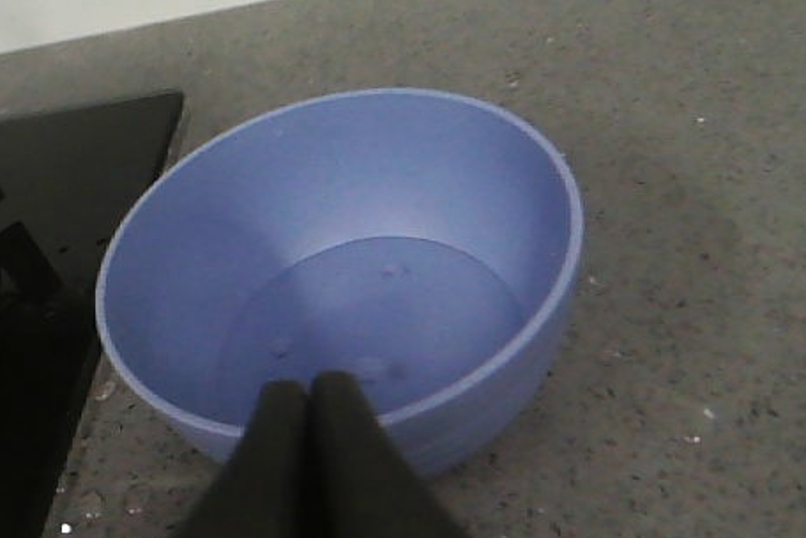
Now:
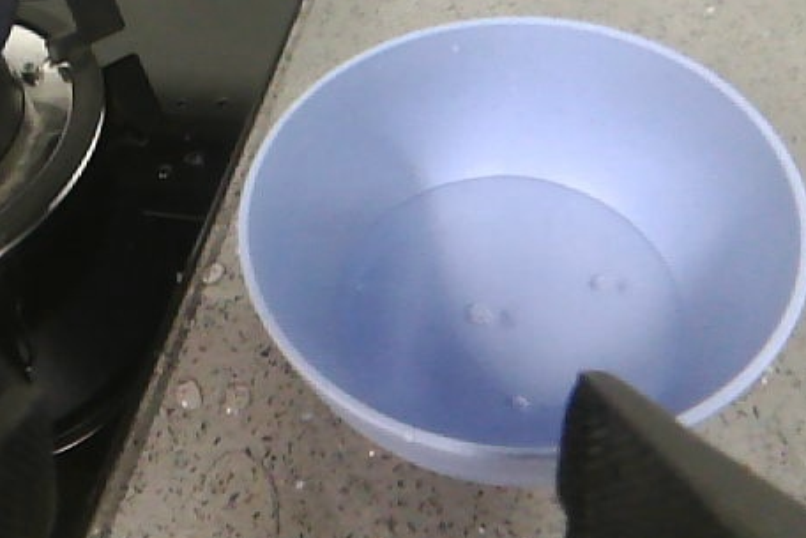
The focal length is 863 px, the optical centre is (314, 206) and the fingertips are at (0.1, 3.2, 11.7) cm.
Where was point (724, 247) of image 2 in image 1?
[532, 241]
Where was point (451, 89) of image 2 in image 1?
[285, 170]
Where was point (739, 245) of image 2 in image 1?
[540, 234]
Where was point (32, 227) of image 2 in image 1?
out of view
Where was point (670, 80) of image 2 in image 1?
[458, 116]
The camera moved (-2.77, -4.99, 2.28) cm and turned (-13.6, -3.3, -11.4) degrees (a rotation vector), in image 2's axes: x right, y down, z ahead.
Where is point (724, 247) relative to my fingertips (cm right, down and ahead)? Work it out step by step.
Match in image 1: (532, 241)
Lens distortion: small
Without the rotation = (532, 241) rotated by (13.6, 3.3, 11.4) degrees = (598, 83)
Disparity in y = 83 - 247 = -164 px
Pixels from centre = 83 - 206 = -123 px
Depth = (focal length * move down - pixels from centre * move ahead) / disparity = (863 * (-4.99) - (-123) * 2.28) / (-164) = (-4306.37 - (-280.44)) / (-164) = -4025.93 / (-164) = 24.5 cm
Right of the camera = (x - centre x) * depth / focal length = (724 - 314) * 24.5 / 863 = 11.6 cm
Down from the camera = (y - centre y) * depth / focal length = (247 - 206) * 24.5 / 863 = 1.2 cm
From the fingertips = (right, down, depth) - fingertips = (11.6, 1.2, 24.5) - (0.1, 3.2, 11.7) = (11.5, -2.0, 12.8) cm
Is that point where the fingertips would close? no
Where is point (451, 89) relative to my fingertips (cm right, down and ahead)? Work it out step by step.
Match in image 1: (285, 170)
Lens distortion: small
Without the rotation = (285, 170) rotated by (13.6, 3.3, 11.4) degrees = (363, -40)
Disparity in y = -40 - 89 = -129 px
Pixels from centre = -40 - 206 = -246 px
Depth = (focal length * move down - pixels from centre * move ahead) / disparity = (863 * (-4.99) - (-246) * 2.28) / (-129) = (-4306.37 - (-560.88)) / (-129) = -3745.49 / (-129) = 29.0 cm
Right of the camera = (x - centre x) * depth / focal length = (451 - 314) * 29.0 / 863 = 4.6 cm
Down from the camera = (y - centre y) * depth / focal length = (89 - 206) * 29.0 / 863 = -3.9 cm
From the fingertips = (right, down, depth) - fingertips = (4.6, -3.9, 29.0) - (0.1, 3.2, 11.7) = (4.5, -7.1, 17.3) cm
Is that point where the fingertips would close? no
